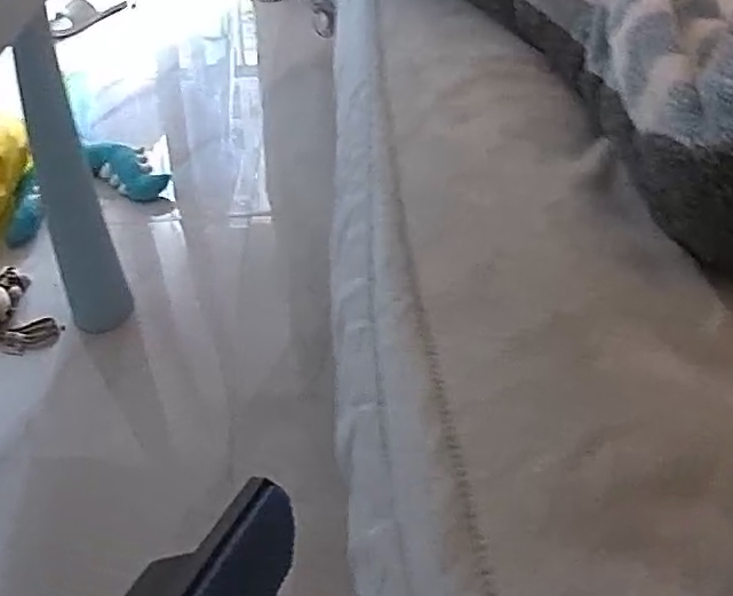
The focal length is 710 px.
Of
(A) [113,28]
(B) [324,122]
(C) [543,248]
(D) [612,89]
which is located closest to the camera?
(C) [543,248]

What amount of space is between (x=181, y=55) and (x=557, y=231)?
1322 mm

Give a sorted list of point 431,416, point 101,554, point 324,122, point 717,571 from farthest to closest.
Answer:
point 324,122 > point 101,554 > point 431,416 > point 717,571

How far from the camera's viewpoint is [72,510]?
26.55 inches

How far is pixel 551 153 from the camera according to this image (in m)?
0.34

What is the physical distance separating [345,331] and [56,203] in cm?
50.4

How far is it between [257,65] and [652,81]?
4.009 ft

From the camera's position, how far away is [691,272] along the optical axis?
26.5 centimetres

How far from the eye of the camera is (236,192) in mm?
1055

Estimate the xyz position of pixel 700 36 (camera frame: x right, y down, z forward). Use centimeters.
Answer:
(13.6, -11.3, 25.9)

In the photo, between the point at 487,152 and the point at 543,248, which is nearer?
the point at 543,248

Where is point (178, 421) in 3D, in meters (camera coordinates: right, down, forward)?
(-0.214, 0.133, 0.758)

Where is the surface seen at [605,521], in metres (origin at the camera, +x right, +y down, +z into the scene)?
(0.068, 0.066, 0.191)

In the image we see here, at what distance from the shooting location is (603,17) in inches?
13.75

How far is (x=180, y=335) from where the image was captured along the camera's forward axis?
85.0cm

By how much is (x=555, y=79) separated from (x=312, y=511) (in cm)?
47.1

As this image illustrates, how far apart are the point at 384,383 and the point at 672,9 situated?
0.21 meters

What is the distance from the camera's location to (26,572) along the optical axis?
0.62m

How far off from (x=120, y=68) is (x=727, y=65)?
54.99 inches

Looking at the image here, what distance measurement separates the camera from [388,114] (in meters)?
0.42

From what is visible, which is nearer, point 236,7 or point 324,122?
point 324,122

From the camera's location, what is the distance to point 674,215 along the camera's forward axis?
0.872 feet

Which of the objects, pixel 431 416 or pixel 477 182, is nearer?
pixel 431 416
